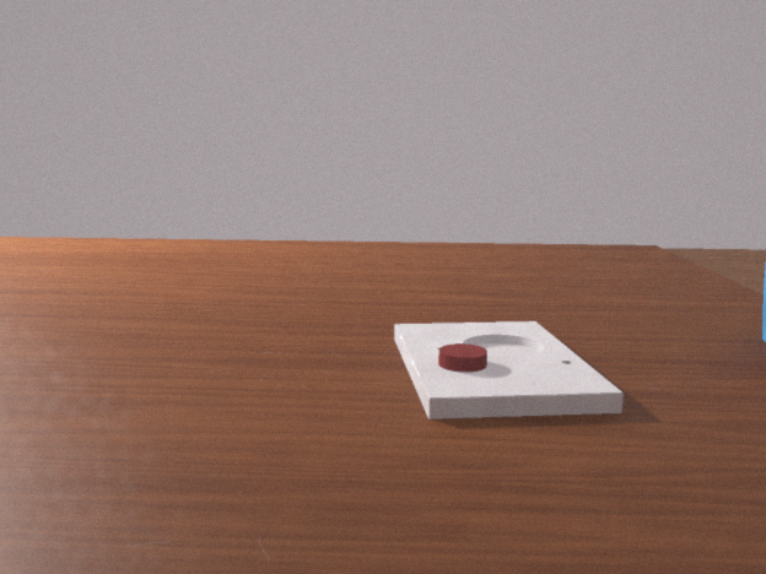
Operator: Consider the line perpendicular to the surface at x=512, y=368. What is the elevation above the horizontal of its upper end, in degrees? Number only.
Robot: 90
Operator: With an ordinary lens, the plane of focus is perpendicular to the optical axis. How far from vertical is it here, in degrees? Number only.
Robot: 12
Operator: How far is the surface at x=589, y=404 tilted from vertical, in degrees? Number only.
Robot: 0
